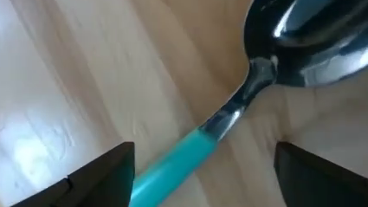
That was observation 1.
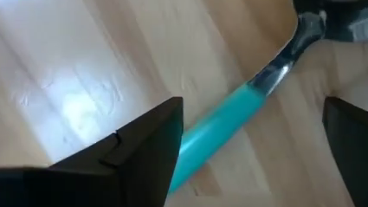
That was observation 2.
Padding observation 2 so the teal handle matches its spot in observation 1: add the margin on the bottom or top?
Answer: Top.
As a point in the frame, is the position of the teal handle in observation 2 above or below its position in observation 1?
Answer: Above.
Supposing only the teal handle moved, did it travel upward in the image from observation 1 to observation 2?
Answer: Yes.
